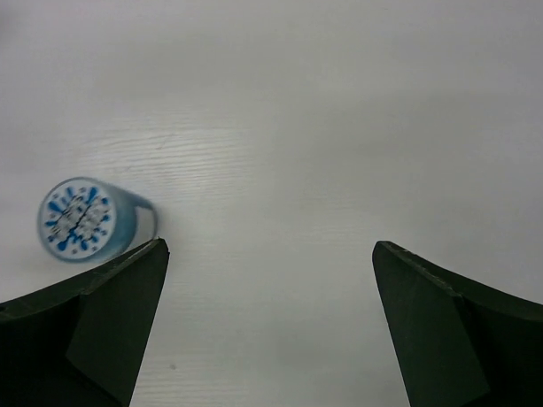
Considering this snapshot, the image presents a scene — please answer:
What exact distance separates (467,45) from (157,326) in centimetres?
37.8

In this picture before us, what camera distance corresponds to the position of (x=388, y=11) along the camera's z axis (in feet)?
1.078

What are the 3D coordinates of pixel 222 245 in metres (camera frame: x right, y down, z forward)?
(-0.043, 0.037, 0.309)

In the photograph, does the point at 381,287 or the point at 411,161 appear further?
the point at 411,161

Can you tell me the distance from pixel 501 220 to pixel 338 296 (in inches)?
6.03

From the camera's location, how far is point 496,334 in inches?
2.68

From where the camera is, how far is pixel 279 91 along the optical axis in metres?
0.325

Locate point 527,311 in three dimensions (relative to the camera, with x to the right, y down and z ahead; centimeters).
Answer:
(5.3, 2.2, 7.2)

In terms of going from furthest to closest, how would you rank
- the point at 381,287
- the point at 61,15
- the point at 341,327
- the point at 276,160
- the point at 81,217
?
the point at 61,15 > the point at 276,160 > the point at 341,327 > the point at 81,217 > the point at 381,287

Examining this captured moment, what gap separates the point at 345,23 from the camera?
1.081ft

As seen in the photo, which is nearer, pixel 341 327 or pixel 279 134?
pixel 341 327

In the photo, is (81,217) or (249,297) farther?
(249,297)

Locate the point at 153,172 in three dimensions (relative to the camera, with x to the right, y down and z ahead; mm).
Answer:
(-109, -28, 322)

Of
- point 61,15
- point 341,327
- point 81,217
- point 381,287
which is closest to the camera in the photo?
point 381,287

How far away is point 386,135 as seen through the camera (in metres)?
0.312

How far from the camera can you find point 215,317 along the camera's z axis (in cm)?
30.2

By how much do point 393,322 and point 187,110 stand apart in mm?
272

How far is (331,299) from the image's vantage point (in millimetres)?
297

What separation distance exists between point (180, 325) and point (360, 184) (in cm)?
20.0

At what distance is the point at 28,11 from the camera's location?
1.162 feet

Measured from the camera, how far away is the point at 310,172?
31.3cm

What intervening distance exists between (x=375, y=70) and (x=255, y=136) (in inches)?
5.00

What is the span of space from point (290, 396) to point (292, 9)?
353 millimetres
